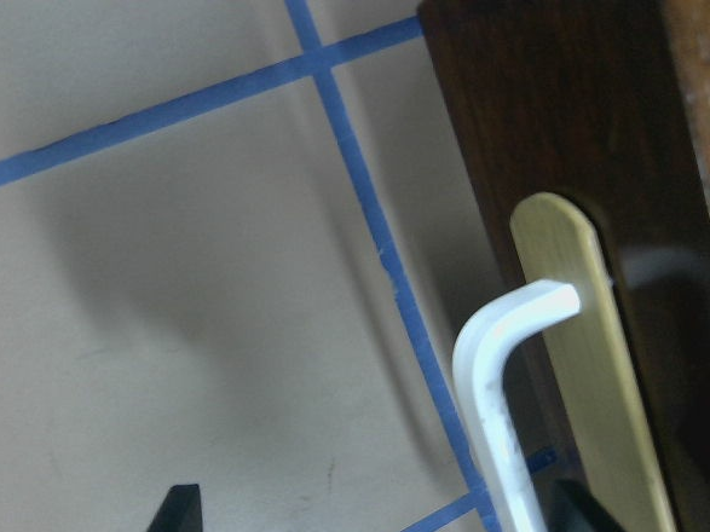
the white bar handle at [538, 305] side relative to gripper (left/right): right
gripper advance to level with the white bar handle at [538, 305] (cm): 1.0
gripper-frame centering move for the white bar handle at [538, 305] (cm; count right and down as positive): 5.0, -5.3
